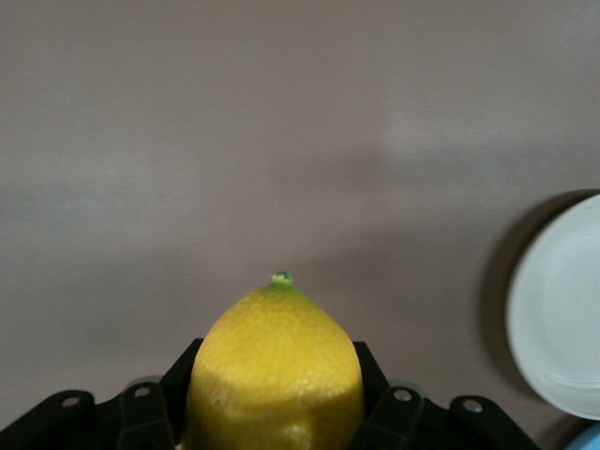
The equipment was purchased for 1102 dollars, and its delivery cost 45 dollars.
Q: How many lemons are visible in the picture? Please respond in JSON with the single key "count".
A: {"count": 1}
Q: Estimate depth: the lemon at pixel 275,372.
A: 10.5 centimeters
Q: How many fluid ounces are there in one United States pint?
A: There are 16 United States fluid ounces in one United States pint.
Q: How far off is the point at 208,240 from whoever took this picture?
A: 29.0 centimeters
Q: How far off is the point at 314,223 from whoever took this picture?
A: 29.4 centimeters
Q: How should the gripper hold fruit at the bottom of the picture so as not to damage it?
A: The gripper should apply gentle, even pressure from both sides so that the fruit is held securely without being crushed.
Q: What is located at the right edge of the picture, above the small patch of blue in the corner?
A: It is a round, white plate or shallow dish, only partly in view.
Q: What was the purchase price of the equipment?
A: 1102 dollars
